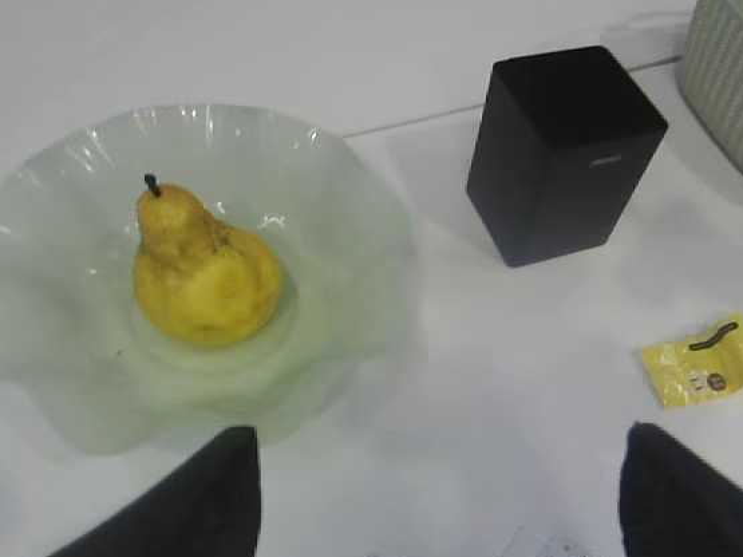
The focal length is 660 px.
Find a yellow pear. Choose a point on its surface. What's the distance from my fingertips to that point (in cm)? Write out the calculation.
Where the fingertips would meet: pixel (441, 471), depth ≈ 12.0 cm
Yellow pear: pixel (206, 276), depth ≈ 31.6 cm
Ahead = object depth − fingertip depth = 31.6 − 12.0 = 19.6 cm
Right of the fingertips ≈ -10.9 cm
Down from the fingertips ≈ -4.2 cm
Straight-line distance = √(ahead² + right² + down²) = √(19.6² + (-10.9)² + (-4.2)²) = 22.8 cm
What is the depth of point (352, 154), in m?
0.379
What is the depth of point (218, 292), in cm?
31.9
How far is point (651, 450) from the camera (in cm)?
10.5
